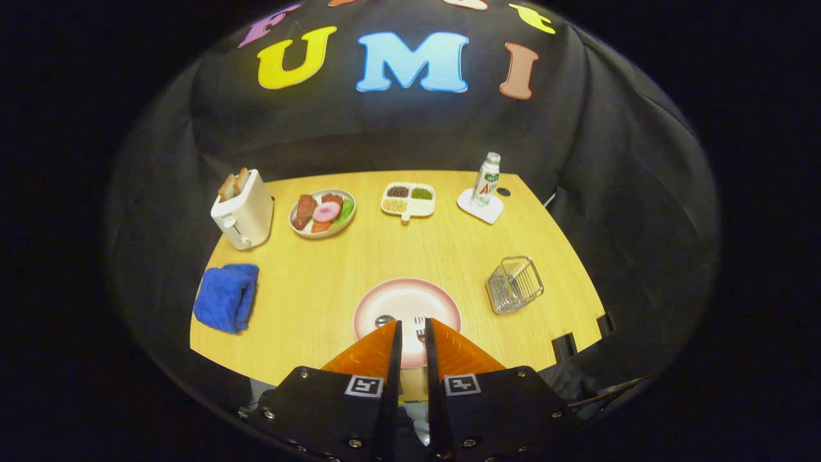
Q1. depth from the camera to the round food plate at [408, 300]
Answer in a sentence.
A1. The round food plate at [408, 300] lies at roughly 0.39 metres from the camera.

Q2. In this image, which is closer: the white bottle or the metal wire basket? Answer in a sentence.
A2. For the white bottle versus the metal wire basket, closer to the camera is the metal wire basket.

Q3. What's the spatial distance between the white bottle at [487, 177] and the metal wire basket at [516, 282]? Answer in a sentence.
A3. Going straight from the white bottle at [487, 177] to the metal wire basket at [516, 282] covers 0.33 metres.

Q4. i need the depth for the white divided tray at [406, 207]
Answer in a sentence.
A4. The distance between the lens and the white divided tray at [406, 207] is 0.58 metres.

